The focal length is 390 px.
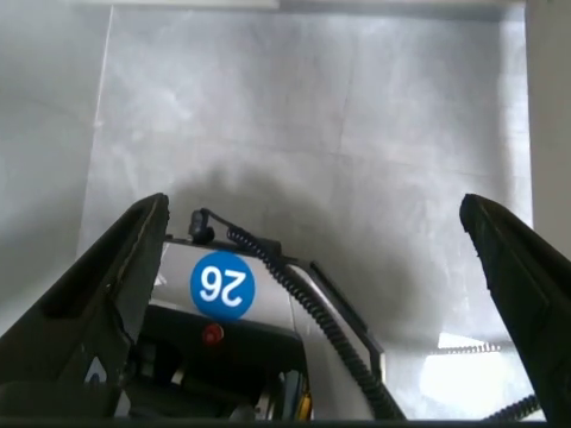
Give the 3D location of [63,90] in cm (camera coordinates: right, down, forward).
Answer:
(-43.9, -24.5, 77.2)

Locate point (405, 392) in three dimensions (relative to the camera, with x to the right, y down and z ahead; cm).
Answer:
(21.8, 32.6, 70.3)

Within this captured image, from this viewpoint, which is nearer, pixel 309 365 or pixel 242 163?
pixel 309 365

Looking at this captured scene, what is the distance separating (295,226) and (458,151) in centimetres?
32.8

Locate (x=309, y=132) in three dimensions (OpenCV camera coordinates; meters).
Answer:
(0.049, -0.160, 0.763)

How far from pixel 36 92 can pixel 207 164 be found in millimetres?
338

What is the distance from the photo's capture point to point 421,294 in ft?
2.287

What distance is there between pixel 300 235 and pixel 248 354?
0.975ft

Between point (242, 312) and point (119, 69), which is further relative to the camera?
point (119, 69)

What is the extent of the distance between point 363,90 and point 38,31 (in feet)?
1.977

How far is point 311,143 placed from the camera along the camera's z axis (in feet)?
2.495

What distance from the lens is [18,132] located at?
706mm

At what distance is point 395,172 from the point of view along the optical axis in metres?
0.718

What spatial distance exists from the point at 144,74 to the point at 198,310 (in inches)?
22.97

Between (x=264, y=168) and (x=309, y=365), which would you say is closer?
(x=309, y=365)

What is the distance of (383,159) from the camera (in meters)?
0.725

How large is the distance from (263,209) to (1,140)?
477 millimetres

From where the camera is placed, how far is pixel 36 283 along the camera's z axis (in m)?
0.799

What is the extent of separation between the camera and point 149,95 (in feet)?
2.809

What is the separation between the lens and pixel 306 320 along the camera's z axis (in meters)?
0.486

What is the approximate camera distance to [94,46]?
815 mm
